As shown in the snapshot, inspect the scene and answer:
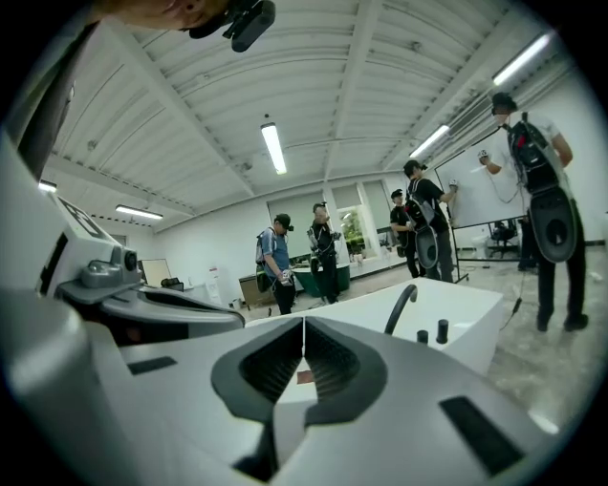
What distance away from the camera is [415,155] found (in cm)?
246.8

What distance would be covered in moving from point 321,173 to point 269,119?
2038 mm

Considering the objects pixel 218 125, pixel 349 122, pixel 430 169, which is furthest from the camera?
pixel 430 169

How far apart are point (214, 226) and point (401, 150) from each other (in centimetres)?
494.2

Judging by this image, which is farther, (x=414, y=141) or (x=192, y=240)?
(x=192, y=240)

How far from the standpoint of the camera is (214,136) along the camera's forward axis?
1.574m

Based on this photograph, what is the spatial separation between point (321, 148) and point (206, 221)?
344.2 cm

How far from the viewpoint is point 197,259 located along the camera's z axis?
3.473 m

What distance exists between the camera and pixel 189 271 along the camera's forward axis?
3.447m

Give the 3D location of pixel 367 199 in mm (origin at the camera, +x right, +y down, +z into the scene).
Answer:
(1728, -1205, 3659)

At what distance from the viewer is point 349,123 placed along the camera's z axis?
192.7cm

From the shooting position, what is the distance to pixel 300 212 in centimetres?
369.4

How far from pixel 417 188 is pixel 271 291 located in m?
3.067

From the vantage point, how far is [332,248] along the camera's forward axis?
2.382m

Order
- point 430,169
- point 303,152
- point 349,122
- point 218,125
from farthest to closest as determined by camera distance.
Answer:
point 430,169 > point 303,152 > point 349,122 > point 218,125

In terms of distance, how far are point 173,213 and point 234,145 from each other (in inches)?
118.18

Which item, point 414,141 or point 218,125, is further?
point 414,141

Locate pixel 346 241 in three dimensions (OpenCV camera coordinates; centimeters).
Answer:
(111.9, -5.1, 370.5)

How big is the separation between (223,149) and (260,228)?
2045 millimetres

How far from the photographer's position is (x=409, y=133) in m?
2.103

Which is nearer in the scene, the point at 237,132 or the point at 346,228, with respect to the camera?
the point at 237,132

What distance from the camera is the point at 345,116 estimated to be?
1600 mm

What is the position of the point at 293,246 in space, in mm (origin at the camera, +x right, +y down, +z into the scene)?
(-280, 98, 3660)
